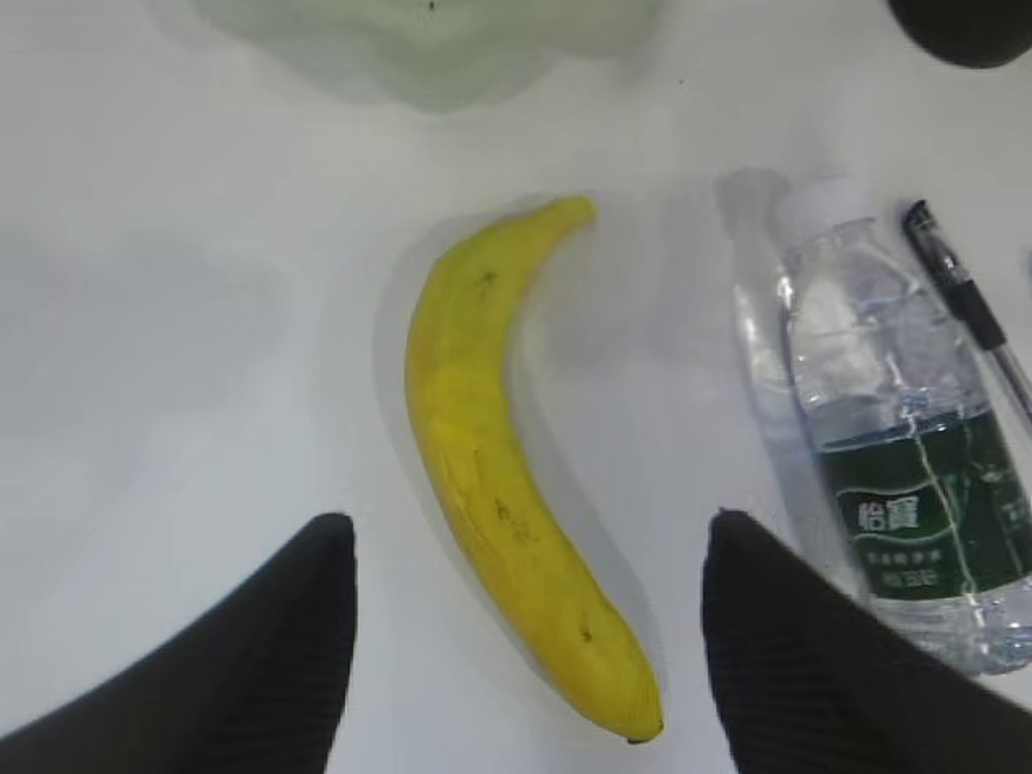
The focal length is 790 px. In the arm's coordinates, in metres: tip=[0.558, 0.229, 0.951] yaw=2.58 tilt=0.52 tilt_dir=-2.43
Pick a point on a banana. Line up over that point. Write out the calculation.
Banana: pixel (502, 486)
Where the gripper would land: (454, 510)
Gap right in the picture ≈ 0.015 m
Gap up in the picture ≈ 0.007 m
Picture right, in the arm's axes = (cos(yaw), sin(yaw)) = (cos(2.58), sin(2.58)) = (-0.846, 0.533)
Picture up, in the arm's axes = (-sin(yaw), cos(yaw)) = (-0.533, -0.846)
Move = gap right × picture right + gap up × picture up = 0.015 × (-0.846, 0.533) + 0.007 × (-0.533, -0.846) = (-0.016, 0.002) m
New position = tip + move = (0.558, 0.229) + (-0.016, 0.002) = (0.542, 0.231) m
Distance to move = √((-0.016)² + 0.002²) = 0.016 m
Already lined up (within 0.02 m)? 0.016 < 0.02, so yes
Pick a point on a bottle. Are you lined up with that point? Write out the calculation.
Bottle: pixel (903, 468)
Where the gripper would land: (454, 510)
Gap right in the picture ≈ 0.148 m
Gap up in the picture ≈ 0.014 m
Picture right, in the arm's axes = (cos(yaw), sin(yaw)) = (cos(2.58), sin(2.58)) = (-0.846, 0.533)
Picture up, in the arm's axes = (-sin(yaw), cos(yaw)) = (-0.533, -0.846)
Move = gap right × picture right + gap up × picture up = 0.148 × (-0.846, 0.533) + 0.014 × (-0.533, -0.846) = (-0.133, 0.067) m
New position = tip + move = (0.558, 0.229) + (-0.133, 0.067) = (0.425, 0.296) m
Distance to move = √((-0.133)² + 0.067²) = 0.149 m
Lined up (within 0.02 m)? 0.149 ≥ 0.02, so no
